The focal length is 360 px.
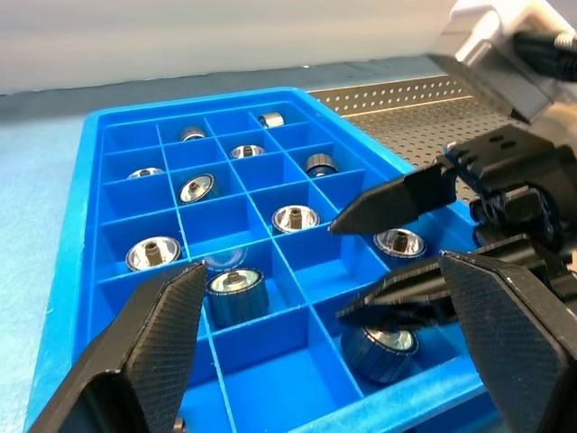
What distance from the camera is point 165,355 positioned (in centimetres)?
7.3

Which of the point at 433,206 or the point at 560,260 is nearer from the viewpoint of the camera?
the point at 560,260

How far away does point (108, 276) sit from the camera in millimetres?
210

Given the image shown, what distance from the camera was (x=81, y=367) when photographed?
0.060 meters

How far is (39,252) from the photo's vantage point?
262mm

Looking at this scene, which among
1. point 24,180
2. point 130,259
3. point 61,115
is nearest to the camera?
point 130,259

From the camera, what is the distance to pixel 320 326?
16.5 centimetres

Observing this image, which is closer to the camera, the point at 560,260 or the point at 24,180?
the point at 560,260

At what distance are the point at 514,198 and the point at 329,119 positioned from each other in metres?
0.220

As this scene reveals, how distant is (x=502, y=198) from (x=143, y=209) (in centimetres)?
24.6

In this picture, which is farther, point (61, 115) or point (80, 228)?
point (61, 115)

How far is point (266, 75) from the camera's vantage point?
2.028 feet

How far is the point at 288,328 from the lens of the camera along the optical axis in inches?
7.05

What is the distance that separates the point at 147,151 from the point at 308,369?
0.754 feet

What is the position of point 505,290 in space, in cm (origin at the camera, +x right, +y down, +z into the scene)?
(4.5, 1.5, 7.4)

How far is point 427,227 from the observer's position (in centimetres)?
22.7

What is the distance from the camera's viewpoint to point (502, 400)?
0.250 feet

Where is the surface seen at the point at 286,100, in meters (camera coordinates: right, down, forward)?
(-0.003, -0.134, 0.405)

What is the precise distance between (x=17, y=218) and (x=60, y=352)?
218 mm

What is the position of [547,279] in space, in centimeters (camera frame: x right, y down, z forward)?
(9.3, 2.2, 12.5)

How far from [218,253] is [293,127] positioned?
194 mm

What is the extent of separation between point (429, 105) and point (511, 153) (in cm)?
45.0

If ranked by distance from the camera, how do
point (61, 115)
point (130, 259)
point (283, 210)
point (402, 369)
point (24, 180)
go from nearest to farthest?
point (402, 369), point (130, 259), point (283, 210), point (24, 180), point (61, 115)
